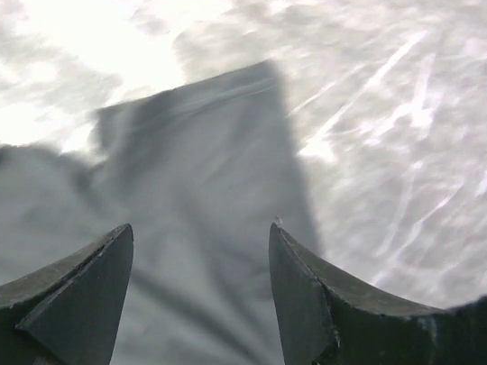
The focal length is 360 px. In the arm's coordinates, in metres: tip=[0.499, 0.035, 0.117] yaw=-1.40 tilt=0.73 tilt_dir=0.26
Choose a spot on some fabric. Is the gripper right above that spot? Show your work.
Fabric: pixel (197, 169)
Where the gripper would land: (217, 193)
Gap right in the picture ≈ -0.013 m
Gap up in the picture ≈ 0.018 m
Picture right, in the arm's axes = (cos(yaw), sin(yaw)) = (cos(-1.40), sin(-1.40)) = (0.170, -0.985)
Picture up, in the arm's axes = (-sin(yaw), cos(yaw)) = (0.985, 0.170)
Move = gap right · picture right + gap up · picture up = -0.013 · (0.170, -0.985) + 0.018 · (0.985, 0.170) = (0.016, 0.016) m
New position = tip + move = (0.499, 0.035) + (0.016, 0.016) = (0.515, 0.051) m
Distance to move = √(0.016² + 0.016²) = 0.023 m
Lined up (within 0.02 m)? 0.023 ≥ 0.02, so no
